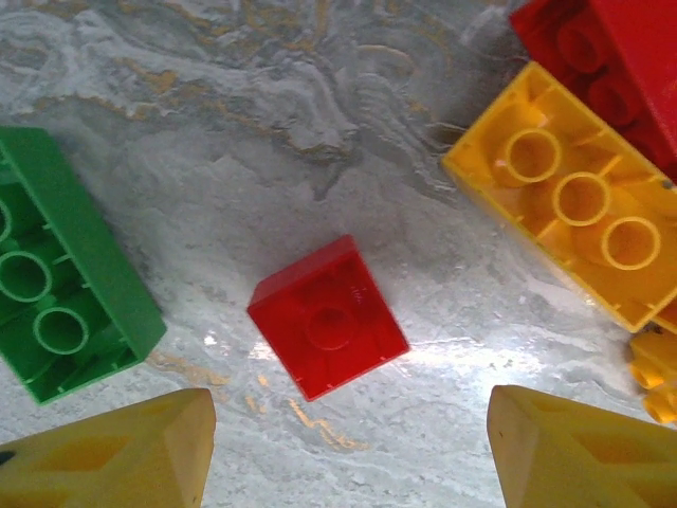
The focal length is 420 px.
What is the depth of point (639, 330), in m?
0.139
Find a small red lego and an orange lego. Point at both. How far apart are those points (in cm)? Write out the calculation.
Small red lego: at (321, 312), depth: about 10.6 cm
Orange lego: at (540, 159), depth: about 10.4 cm
Offset across the image: about 6.7 cm
Depth offset = 10.6 - 10.4 = 0.2 cm
Distance = sqrt(offset across the image^2 + depth offset^2) = sqrt(6.7^2 + 0.2^2) = 6.7 cm
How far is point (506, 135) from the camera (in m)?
0.103
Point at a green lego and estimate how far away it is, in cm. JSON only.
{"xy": [80, 320], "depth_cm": 10.4}
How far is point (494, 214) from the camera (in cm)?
12.6
